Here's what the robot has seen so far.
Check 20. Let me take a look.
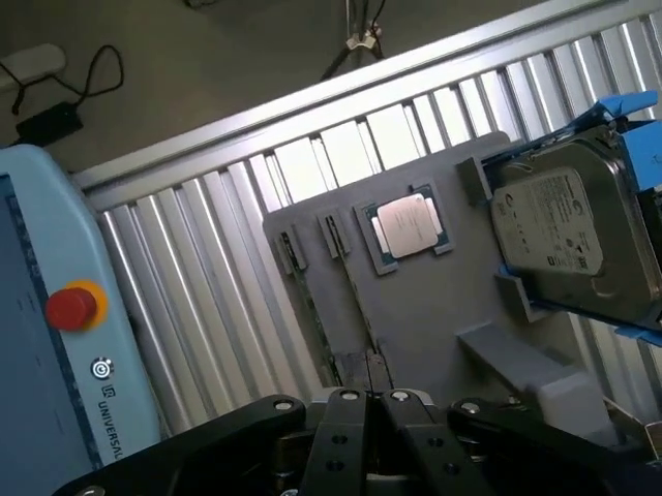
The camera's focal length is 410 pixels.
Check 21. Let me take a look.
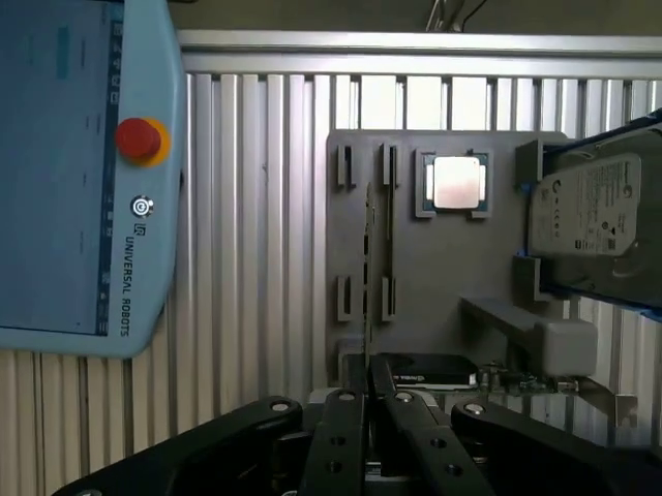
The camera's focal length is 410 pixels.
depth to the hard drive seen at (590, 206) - 0.267 metres.
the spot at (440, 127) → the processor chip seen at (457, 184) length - 0.058 metres.
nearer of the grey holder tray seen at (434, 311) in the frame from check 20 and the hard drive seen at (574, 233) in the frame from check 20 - The hard drive.
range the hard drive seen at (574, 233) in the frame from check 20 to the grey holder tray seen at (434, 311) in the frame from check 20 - 0.132 metres.
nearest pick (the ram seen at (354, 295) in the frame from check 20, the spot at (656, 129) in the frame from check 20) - The spot at (656, 129) in the frame from check 20.
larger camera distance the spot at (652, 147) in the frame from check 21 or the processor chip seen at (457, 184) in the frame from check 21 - The processor chip seen at (457, 184) in the frame from check 21.
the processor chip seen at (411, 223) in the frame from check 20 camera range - 0.311 metres.
